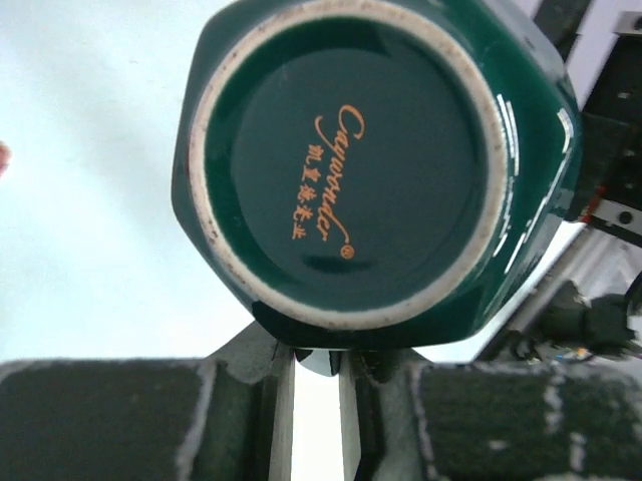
The depth gap between point (598, 153) and the farther point (85, 76) is 22.6 centimeters.
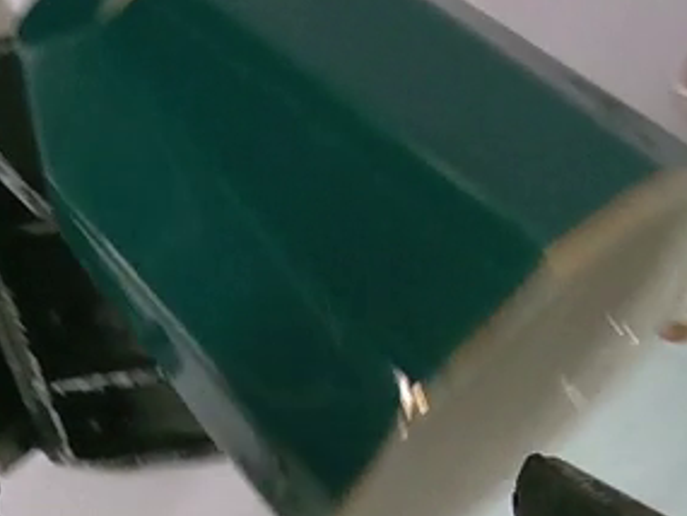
The depth gap between point (338, 329) and the farther point (54, 121) is 3.5 centimeters.
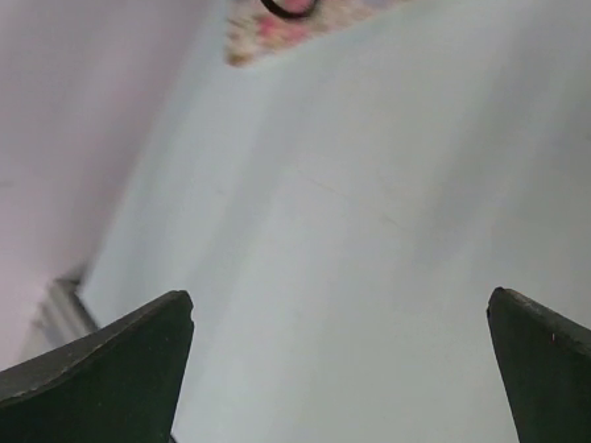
The depth gap between point (125, 437) and the farther point (166, 245) is 50.1 centimeters.
